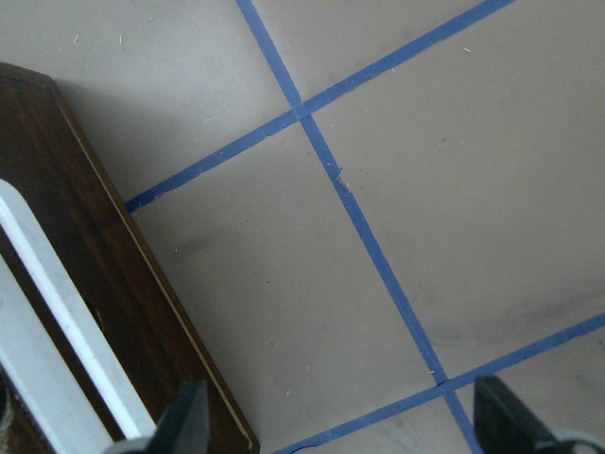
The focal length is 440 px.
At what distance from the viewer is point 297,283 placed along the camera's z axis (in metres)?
0.346

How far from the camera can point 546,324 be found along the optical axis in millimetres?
331

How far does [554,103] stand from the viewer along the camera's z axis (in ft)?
1.005

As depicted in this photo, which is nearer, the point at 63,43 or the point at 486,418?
the point at 486,418

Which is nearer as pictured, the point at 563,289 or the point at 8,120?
the point at 8,120

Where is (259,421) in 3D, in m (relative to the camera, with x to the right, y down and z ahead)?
(-0.037, 0.162, 0.369)

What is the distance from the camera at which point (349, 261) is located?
0.339 metres

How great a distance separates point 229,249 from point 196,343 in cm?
8.1

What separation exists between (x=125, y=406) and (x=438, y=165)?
0.825 feet

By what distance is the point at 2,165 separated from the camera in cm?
24.6

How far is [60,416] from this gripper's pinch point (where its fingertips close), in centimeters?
13.0

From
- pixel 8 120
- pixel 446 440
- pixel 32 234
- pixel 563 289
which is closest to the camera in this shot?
pixel 32 234

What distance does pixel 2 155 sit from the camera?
0.250 metres

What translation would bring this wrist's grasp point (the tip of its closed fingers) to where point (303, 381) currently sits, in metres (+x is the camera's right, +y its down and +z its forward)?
(-0.012, 0.067, 0.198)

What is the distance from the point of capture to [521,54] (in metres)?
0.303

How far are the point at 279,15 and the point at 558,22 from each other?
193 millimetres

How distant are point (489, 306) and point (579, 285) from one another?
0.067m

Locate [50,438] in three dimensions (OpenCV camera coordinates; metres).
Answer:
(-0.110, 0.091, 0.189)

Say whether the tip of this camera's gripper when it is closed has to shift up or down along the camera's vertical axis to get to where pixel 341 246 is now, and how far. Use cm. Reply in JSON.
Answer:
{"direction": "up", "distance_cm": 4.4}

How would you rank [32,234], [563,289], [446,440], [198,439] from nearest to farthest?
[198,439] < [32,234] < [563,289] < [446,440]

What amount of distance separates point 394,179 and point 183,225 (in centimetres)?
16.8

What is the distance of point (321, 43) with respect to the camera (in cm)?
31.6

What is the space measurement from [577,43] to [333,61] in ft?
0.548

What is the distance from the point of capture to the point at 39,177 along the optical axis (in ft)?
0.888

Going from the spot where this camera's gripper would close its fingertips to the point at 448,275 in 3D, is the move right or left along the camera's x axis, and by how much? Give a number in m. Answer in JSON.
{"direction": "right", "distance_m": 0.098}

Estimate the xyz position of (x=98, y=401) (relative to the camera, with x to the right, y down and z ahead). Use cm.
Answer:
(-10.7, 9.0, 22.8)
